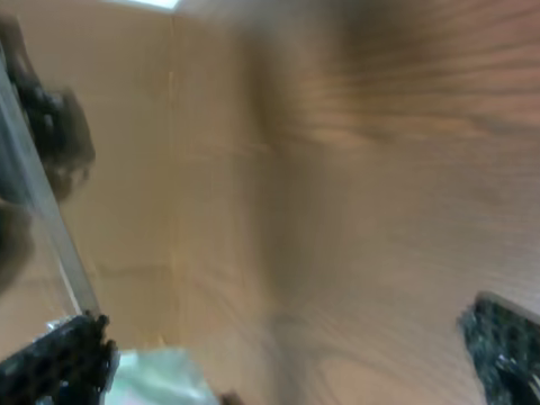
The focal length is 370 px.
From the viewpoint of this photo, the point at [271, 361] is 18.4 inches away.
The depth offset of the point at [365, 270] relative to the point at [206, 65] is -13.5 inches.
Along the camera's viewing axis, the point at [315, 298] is 14.5 inches out.
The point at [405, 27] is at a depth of 9.9 inches.
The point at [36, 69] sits 29.7 inches from the camera.
